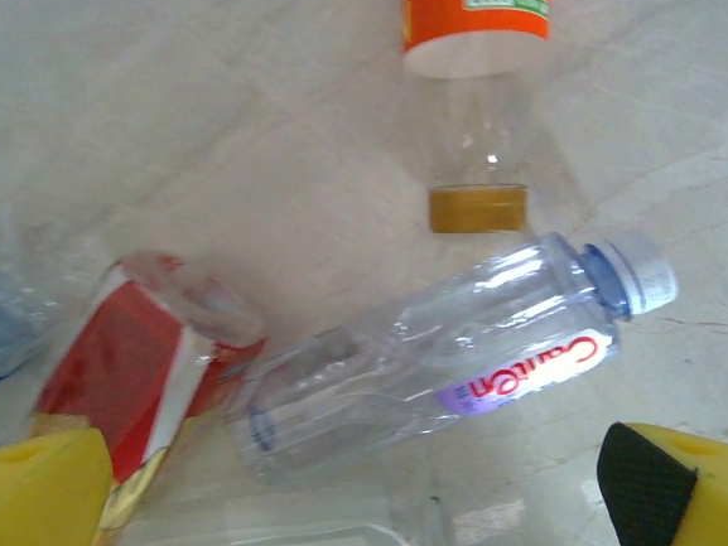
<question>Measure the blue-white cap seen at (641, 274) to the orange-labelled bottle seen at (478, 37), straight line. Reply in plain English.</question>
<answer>The distance from the blue-white cap seen at (641, 274) to the orange-labelled bottle seen at (478, 37) is 10.5cm.</answer>
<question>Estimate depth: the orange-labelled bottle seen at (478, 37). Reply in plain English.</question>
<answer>The z-distance from the camera to the orange-labelled bottle seen at (478, 37) is 18.1cm.</answer>
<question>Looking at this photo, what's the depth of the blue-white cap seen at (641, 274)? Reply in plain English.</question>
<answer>Looking through the camera, the blue-white cap seen at (641, 274) is about 18.3cm away.</answer>
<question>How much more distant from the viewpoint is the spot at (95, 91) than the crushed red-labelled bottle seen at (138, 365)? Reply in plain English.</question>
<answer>Taking the crushed red-labelled bottle seen at (138, 365) as the reference, the spot at (95, 91) is farther away by 7.4cm.</answer>
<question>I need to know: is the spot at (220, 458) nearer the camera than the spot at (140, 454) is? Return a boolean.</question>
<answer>false</answer>
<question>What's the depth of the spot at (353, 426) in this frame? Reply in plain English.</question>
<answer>Measured from the camera, the spot at (353, 426) is 20.0cm away.</answer>
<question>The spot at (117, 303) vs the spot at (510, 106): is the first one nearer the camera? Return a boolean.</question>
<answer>true</answer>
